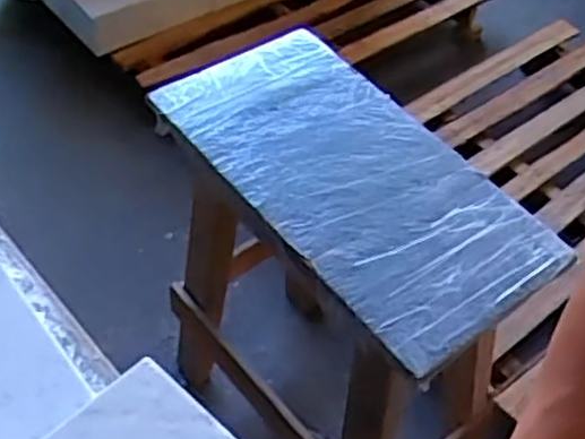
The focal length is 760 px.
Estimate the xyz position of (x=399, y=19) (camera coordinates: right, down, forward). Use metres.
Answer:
(0.267, -0.494, 1.844)

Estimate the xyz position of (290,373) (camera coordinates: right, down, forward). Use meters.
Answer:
(-0.001, 0.286, 1.433)

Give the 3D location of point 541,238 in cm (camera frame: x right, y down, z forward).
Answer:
(27.9, 2.1, 82.9)

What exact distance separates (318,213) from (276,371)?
0.654 meters

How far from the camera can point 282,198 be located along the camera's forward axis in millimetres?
876

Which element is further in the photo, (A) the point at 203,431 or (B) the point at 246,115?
(B) the point at 246,115

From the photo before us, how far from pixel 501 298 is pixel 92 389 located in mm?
429

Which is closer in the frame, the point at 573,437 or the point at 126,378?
the point at 573,437

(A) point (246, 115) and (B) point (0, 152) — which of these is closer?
(A) point (246, 115)

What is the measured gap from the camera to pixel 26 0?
2014mm

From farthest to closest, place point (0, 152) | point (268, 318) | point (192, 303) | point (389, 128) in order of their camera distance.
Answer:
point (0, 152)
point (268, 318)
point (192, 303)
point (389, 128)

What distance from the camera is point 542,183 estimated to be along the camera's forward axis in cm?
155.4

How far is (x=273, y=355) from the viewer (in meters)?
1.439

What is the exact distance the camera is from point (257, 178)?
2.941 feet

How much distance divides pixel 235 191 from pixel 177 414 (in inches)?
16.42

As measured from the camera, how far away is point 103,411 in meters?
0.528

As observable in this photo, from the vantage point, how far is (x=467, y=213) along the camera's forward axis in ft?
2.818

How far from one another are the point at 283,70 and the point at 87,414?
59.9 cm

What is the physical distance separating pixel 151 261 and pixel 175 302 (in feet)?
1.123

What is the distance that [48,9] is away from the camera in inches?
76.68

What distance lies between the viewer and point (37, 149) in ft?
5.942

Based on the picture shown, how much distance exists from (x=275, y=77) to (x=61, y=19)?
109.3 centimetres

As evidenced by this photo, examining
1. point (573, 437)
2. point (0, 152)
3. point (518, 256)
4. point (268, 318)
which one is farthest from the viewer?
point (0, 152)
